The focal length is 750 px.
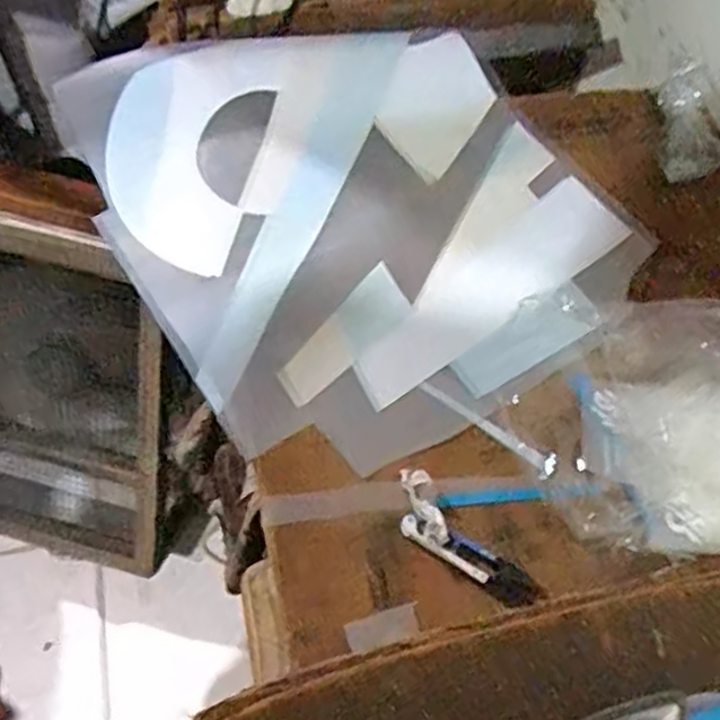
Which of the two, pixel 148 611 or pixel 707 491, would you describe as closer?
pixel 707 491

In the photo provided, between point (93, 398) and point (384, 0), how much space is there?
0.87 metres

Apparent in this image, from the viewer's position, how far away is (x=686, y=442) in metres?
0.67

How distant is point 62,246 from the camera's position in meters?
1.02

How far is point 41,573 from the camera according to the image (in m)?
1.35

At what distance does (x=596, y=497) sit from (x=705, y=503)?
9.7 cm

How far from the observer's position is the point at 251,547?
0.66 meters

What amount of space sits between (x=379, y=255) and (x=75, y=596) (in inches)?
37.58

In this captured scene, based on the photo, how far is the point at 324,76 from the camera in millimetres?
855

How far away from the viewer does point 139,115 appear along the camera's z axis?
831 mm

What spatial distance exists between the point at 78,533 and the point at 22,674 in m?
0.27

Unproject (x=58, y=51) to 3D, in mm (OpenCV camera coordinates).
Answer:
(-690, -706, 1712)

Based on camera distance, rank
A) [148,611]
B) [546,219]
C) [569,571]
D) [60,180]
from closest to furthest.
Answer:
[569,571], [546,219], [60,180], [148,611]

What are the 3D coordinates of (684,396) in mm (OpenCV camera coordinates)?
(298, 34, 689)

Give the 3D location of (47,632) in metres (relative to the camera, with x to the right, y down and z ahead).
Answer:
(-0.551, 0.481, 1.321)

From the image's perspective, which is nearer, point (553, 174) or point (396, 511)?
point (396, 511)

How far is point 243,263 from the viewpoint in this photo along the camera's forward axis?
0.74 m

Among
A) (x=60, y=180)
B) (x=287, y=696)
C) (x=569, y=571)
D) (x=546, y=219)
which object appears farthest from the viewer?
(x=60, y=180)

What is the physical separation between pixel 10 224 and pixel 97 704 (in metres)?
0.81

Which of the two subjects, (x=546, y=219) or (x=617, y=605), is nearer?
(x=617, y=605)

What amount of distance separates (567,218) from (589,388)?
214mm

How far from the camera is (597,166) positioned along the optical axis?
841 mm

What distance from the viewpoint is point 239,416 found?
2.175 feet
